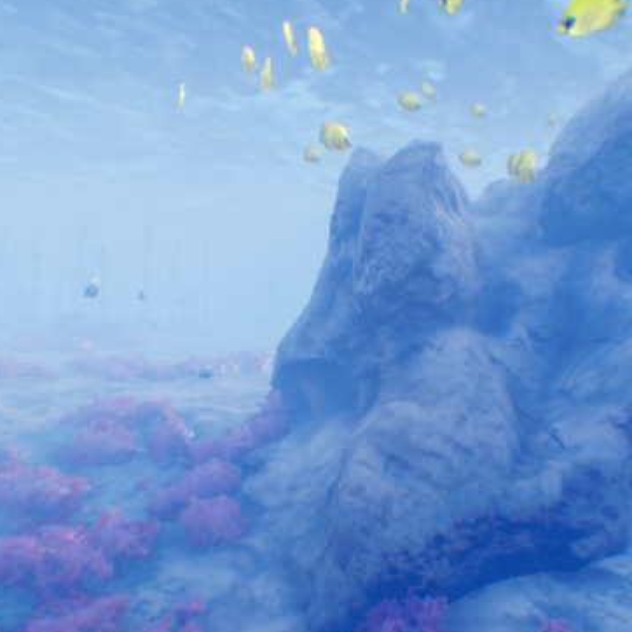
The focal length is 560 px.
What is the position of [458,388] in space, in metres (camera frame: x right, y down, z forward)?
(2.45, 1.23, 9.31)

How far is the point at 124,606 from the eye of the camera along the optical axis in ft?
28.5

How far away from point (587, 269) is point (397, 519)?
6600mm

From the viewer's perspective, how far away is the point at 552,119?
1359cm

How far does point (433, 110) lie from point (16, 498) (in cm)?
2427

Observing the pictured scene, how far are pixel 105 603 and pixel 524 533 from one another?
634 centimetres

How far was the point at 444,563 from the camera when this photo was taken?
807 centimetres

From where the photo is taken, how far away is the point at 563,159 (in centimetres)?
1124

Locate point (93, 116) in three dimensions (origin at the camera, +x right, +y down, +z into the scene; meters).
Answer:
(-12.26, -11.13, 32.25)

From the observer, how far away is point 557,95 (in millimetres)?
24356

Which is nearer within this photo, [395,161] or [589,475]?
[589,475]

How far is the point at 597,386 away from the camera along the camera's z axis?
31.3ft

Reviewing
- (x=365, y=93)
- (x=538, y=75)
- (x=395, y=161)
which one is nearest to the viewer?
(x=395, y=161)

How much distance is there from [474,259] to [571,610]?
6.42 meters

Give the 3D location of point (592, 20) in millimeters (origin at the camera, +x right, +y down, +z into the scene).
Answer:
(2169, -2303, 4242)

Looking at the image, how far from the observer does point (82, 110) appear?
103 ft

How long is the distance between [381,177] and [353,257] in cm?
191

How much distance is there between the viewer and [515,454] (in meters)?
8.92

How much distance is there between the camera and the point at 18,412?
598 inches

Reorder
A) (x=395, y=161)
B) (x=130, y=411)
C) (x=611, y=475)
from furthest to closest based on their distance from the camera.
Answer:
(x=130, y=411)
(x=395, y=161)
(x=611, y=475)

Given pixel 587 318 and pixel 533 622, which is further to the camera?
pixel 587 318

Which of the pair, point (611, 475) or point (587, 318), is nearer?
point (611, 475)

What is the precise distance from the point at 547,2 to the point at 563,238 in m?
10.1
